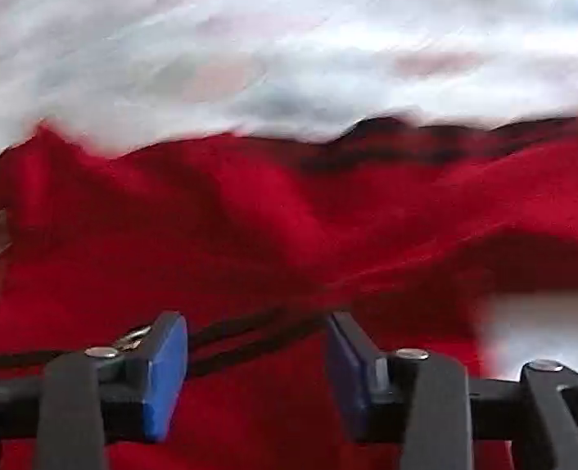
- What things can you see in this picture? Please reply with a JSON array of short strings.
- ["red garment with black stripes", "white patterned cloth", "black gripper fingers with blue pads"]
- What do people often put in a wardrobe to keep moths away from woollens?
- Cedar blocks or lavender sachets
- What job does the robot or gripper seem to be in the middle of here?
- Handling or folding clothing
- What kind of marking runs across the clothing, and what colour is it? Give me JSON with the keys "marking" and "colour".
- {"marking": "stripes", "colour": "black"}
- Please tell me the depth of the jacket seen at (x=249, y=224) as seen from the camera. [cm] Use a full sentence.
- The jacket seen at (x=249, y=224) lies at roughly 31.0 cm from the camera.
